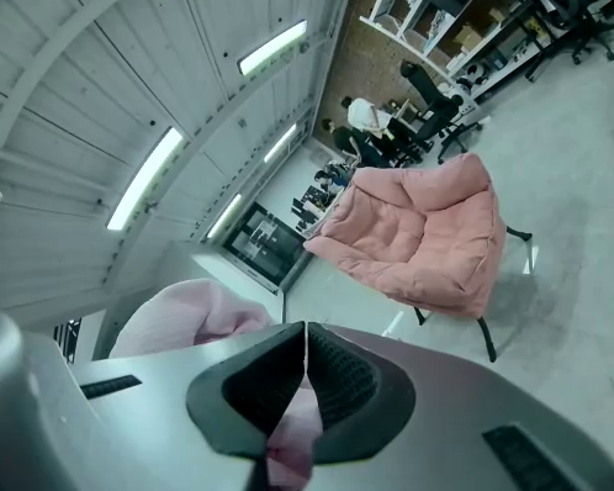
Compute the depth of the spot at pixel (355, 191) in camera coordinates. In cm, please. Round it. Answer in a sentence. Along the camera's viewing axis, the spot at pixel (355, 191) is 109 centimeters out.
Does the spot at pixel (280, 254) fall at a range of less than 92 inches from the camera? no
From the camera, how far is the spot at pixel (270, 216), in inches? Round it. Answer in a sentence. Measured from the camera, the spot at pixel (270, 216) is 191 inches away.
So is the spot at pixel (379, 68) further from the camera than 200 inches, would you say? no
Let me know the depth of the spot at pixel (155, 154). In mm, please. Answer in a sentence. The spot at pixel (155, 154) appears at a camera distance of 1379 millimeters.
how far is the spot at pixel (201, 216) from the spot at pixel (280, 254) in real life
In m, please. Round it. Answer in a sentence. The 3D distance between the spot at pixel (280, 254) and the spot at pixel (201, 216) comes to 2.15 meters.
